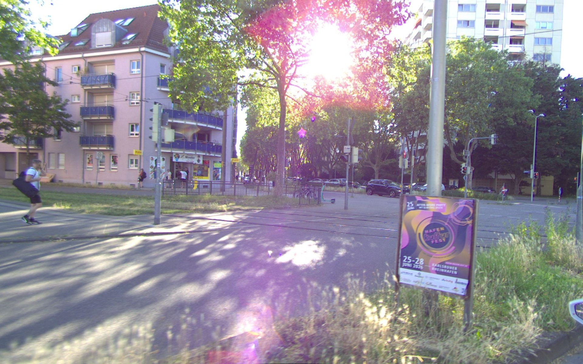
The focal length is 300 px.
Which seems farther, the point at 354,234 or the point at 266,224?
the point at 266,224

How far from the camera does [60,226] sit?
24.7ft

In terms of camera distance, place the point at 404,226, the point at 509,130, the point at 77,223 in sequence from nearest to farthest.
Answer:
the point at 404,226
the point at 77,223
the point at 509,130

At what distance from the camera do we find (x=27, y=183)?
26.5ft

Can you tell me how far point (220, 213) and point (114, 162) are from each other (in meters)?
22.3

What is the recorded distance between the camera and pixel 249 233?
7.72 meters

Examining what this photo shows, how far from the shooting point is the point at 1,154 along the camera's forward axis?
3345 centimetres

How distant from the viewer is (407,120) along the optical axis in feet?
113

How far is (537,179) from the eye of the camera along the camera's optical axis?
179 feet

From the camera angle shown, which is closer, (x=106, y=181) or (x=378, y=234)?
(x=378, y=234)

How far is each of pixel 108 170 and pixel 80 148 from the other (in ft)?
13.2

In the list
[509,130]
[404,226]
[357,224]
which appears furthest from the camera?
[509,130]

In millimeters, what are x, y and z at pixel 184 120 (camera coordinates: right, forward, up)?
(-10488, 28583, 5873)

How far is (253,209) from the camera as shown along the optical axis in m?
13.0

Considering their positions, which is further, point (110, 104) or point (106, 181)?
point (110, 104)

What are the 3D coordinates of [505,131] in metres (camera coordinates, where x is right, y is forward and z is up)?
(30.32, 42.91, 7.25)

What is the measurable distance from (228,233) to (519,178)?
57.6 metres

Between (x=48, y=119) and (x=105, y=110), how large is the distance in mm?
4282

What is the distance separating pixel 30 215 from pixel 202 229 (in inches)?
190

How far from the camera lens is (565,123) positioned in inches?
1542

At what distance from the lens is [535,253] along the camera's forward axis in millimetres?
5233

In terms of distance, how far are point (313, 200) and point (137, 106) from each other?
20062mm

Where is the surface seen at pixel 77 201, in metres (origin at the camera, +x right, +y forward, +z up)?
(-9.47, 13.11, -0.71)
